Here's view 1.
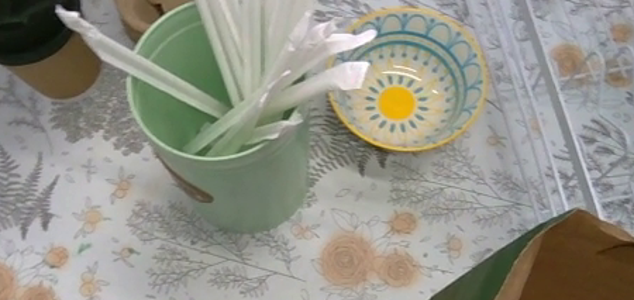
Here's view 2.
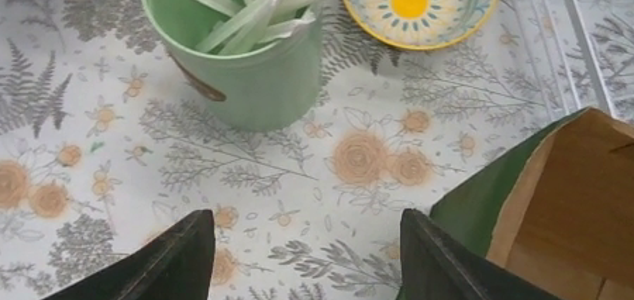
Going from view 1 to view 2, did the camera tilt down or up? Down.
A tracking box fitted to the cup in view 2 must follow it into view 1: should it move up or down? Down.
